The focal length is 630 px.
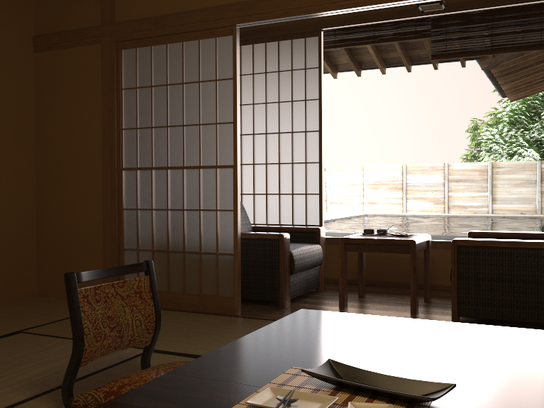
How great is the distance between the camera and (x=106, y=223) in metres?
4.63

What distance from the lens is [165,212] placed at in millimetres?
7740

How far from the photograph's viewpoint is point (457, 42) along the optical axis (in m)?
5.26

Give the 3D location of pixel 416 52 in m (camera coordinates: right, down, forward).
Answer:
(1.56, -1.63, 6.84)

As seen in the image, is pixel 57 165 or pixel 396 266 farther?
pixel 396 266

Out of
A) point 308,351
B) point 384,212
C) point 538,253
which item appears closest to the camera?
point 308,351

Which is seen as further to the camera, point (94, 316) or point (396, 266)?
point (396, 266)

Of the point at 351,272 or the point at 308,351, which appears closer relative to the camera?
the point at 308,351

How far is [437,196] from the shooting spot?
37.0 ft

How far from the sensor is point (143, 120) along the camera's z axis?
8.22m

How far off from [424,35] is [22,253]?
3742 mm

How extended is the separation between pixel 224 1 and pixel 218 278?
186 cm

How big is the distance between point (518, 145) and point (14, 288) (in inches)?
498

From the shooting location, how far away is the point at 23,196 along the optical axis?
4.81 metres

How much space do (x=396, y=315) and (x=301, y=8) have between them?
2.09m

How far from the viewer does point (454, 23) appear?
5264 mm

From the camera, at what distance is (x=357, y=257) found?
18.4 ft

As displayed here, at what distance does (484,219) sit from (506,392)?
8.45 m

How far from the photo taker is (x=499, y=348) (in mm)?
1978

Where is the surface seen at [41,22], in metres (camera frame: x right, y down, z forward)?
(-1.81, -1.43, 4.85)

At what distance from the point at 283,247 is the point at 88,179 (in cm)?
157

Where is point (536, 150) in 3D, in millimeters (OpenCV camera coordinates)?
(6028, -1217, 14627)

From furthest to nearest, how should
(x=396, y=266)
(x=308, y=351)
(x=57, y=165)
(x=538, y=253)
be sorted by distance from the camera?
(x=396, y=266)
(x=57, y=165)
(x=538, y=253)
(x=308, y=351)
